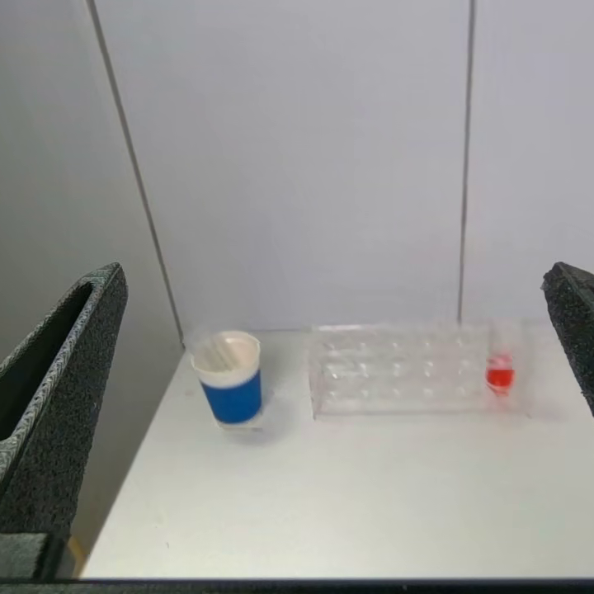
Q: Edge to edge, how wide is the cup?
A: about 67 mm
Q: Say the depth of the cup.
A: about 621 mm
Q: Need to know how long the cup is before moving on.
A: about 109 mm
